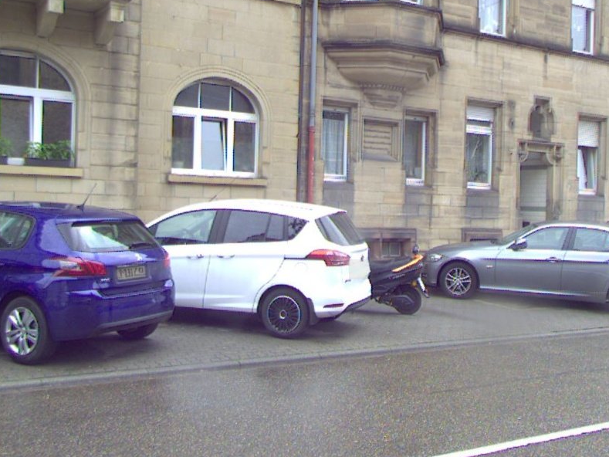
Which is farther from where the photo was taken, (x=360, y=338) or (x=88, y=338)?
(x=360, y=338)

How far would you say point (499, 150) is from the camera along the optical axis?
19409mm

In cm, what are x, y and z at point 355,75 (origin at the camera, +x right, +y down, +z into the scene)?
(112, -326, 1680)

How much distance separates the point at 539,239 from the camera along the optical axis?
12.8m

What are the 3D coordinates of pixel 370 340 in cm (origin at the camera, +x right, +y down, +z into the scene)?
(76, 126, 892)

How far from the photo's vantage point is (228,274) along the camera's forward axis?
9.26 m

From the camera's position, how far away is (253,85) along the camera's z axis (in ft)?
50.8

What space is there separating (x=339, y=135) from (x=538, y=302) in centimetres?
625

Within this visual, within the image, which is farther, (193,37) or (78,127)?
(193,37)

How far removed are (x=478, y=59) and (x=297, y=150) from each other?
583 cm

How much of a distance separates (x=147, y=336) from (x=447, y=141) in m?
11.6

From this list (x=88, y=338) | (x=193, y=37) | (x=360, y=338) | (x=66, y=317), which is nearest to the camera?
(x=66, y=317)

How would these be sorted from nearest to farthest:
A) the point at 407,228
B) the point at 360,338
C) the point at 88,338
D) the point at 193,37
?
the point at 88,338 → the point at 360,338 → the point at 193,37 → the point at 407,228

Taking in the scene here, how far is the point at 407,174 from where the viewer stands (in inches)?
715

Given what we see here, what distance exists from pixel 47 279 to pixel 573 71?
17.5m

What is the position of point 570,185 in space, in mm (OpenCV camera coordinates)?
(7281, -1130, 20936)

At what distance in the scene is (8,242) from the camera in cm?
750

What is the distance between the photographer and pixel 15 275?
7.18 metres

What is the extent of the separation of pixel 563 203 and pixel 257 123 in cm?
969

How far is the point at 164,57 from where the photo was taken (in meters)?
14.4

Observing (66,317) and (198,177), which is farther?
(198,177)

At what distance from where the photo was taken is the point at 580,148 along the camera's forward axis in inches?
905

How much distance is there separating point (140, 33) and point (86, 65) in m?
1.43
